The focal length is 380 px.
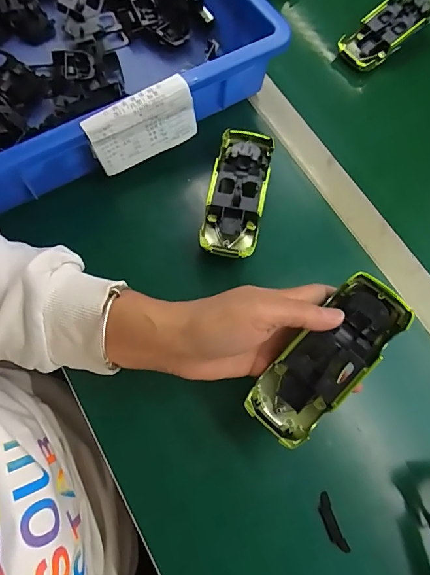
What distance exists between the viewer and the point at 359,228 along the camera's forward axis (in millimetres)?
394

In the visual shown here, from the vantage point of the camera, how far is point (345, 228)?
1.312ft

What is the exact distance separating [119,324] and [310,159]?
0.933ft

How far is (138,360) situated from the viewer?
0.27 m

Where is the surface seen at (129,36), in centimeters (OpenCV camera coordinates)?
(-10.0, -29.1, 44.2)

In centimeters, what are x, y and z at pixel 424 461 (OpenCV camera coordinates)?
(18.3, 15.2, 33.7)

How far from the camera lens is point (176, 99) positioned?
0.34m

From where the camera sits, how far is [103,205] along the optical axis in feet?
1.36

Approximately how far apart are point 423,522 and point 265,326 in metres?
0.23

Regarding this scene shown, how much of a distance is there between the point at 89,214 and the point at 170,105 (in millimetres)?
146

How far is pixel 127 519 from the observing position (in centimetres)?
36.0

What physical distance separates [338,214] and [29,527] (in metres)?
0.37

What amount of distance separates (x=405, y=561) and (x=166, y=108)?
0.43m

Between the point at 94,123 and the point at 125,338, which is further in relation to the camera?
the point at 94,123

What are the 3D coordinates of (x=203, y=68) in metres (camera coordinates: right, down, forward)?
(-0.010, -0.201, 0.348)

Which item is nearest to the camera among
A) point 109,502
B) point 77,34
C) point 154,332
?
point 154,332

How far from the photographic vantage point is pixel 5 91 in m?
0.39

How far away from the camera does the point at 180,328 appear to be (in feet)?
0.83

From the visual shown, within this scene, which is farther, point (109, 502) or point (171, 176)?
point (171, 176)

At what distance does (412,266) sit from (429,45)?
0.30 metres

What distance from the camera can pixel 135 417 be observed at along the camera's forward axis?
12.50 inches

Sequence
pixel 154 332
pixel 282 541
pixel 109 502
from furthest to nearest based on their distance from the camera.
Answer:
pixel 109 502 → pixel 282 541 → pixel 154 332

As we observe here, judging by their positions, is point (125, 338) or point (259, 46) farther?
point (259, 46)
